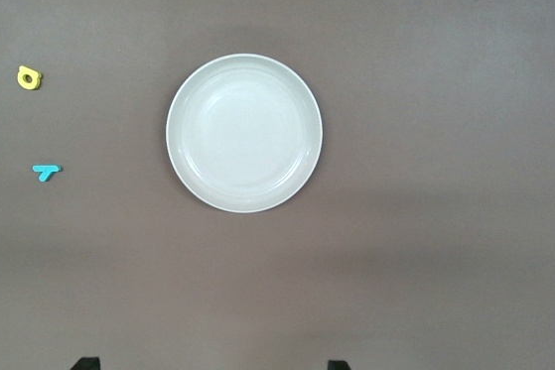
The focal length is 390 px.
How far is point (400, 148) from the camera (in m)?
0.516
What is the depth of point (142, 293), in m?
0.586
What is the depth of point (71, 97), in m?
0.494
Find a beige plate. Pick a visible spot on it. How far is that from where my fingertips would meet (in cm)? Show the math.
Where the fingertips would meet: pixel (217, 368), depth ≈ 16.4 cm
Beige plate: pixel (244, 133), depth ≈ 50.5 cm
Ahead = object depth - fingertip depth = 50.5 - 16.4 = 34.1 cm
Right of the fingertips ≈ 1.3 cm
Down from the fingertips ≈ -18.5 cm
Straight-line distance = sqrt(ahead^2 + right^2 + down^2) = sqrt(34.1^2 + 1.3^2 + (-18.5)^2) = 38.8 cm
